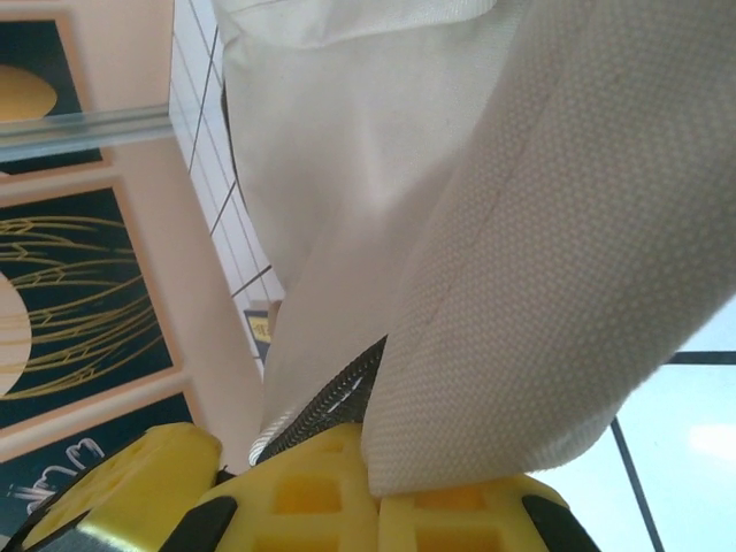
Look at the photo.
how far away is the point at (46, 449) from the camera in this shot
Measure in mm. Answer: Estimated at 647 millimeters.
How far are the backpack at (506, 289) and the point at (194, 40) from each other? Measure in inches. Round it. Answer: Best guess: 20 inches.
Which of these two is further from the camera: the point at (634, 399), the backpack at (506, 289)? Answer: That would be the point at (634, 399).
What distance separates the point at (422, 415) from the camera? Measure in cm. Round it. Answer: Somewhere near 7 centimeters.
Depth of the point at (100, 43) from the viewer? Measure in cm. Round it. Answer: Close to 56 centimeters.
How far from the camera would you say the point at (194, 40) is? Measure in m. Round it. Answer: 0.46 meters or so.
